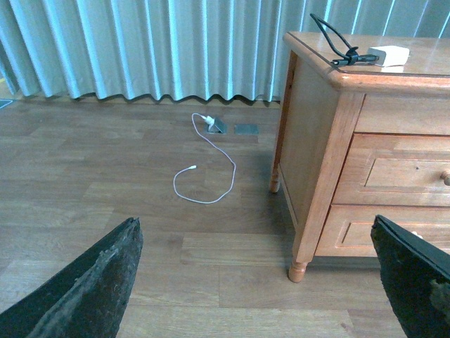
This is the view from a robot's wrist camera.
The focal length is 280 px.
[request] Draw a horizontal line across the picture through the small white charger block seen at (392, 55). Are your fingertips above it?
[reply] No.
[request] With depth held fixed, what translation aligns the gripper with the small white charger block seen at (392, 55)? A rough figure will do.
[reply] Right by 240 millimetres and up by 14 millimetres.
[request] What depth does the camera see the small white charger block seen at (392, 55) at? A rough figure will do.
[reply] Approx. 411 millimetres.
